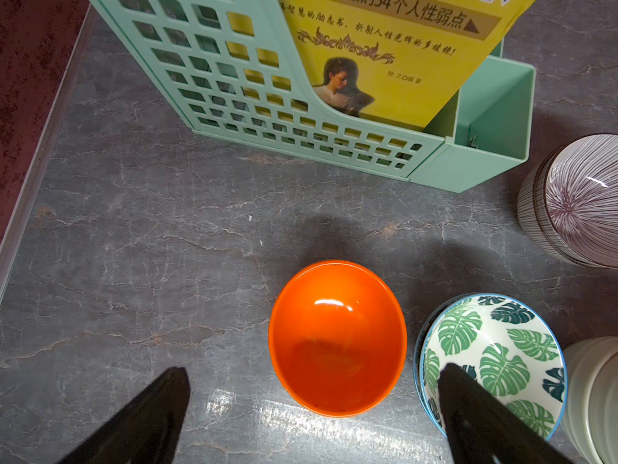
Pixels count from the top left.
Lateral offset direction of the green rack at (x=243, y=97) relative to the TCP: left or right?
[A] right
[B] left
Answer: B
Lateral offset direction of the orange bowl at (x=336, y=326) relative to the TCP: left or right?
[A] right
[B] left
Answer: A
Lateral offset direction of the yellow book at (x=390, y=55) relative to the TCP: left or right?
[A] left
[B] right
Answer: B
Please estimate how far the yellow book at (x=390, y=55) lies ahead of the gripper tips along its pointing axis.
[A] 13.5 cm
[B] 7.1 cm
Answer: A
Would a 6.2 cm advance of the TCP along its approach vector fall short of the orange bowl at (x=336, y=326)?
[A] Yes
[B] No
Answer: A
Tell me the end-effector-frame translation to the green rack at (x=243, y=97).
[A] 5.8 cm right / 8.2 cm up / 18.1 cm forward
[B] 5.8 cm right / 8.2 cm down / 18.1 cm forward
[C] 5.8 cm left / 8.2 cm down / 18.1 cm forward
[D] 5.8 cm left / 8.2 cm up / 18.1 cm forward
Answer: D
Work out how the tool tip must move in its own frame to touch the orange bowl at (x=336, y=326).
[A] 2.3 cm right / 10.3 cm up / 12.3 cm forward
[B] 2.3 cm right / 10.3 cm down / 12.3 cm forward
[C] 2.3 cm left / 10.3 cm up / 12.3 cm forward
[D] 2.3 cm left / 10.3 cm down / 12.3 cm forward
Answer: B
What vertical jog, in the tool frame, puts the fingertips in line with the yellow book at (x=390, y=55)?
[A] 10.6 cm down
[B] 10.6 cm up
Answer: B
